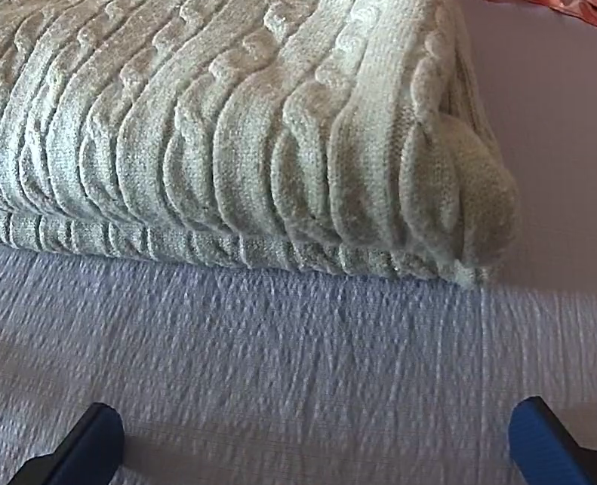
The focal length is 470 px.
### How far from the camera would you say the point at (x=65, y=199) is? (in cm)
around 11.0 centimetres

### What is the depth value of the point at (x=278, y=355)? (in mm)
around 116 millimetres

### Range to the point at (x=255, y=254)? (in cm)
around 12.9 centimetres

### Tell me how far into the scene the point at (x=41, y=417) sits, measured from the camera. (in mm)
around 106 millimetres

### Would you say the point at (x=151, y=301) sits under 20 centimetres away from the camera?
yes

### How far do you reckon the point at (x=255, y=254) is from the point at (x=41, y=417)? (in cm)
around 7.6 centimetres

